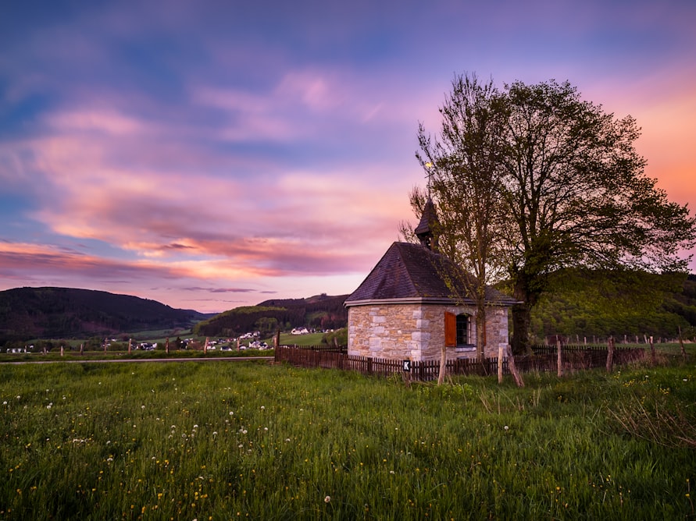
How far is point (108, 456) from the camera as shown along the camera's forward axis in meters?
4.99

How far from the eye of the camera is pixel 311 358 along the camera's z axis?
1794 cm

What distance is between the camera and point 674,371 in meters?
10.8

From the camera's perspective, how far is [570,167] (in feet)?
60.9

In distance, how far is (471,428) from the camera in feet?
20.5

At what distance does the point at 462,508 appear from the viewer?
3.48 metres

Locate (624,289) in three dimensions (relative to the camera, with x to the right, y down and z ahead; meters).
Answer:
(14.66, 1.57, 18.03)

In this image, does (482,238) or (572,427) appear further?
(482,238)

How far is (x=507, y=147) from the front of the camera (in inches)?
692

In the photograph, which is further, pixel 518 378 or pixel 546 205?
pixel 546 205

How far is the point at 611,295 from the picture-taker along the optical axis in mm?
18218

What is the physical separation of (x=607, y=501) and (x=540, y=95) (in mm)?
20580

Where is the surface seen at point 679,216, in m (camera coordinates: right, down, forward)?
(16.85, -2.23, 17.32)

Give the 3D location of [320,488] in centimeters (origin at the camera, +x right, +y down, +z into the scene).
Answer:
(-32, 267, 396)

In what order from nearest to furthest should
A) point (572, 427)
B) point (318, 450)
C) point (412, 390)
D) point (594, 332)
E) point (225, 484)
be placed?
point (225, 484) < point (318, 450) < point (572, 427) < point (412, 390) < point (594, 332)

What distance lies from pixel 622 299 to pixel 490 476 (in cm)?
1853

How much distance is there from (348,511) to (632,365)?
15313mm

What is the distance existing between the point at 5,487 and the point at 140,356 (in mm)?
25409

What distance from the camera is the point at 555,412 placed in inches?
291

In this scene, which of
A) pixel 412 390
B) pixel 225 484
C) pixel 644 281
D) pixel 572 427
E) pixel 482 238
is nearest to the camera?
pixel 225 484

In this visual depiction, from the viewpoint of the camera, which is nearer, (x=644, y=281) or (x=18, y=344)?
(x=644, y=281)

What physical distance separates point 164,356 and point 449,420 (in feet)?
81.4

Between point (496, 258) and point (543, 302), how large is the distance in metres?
7.86
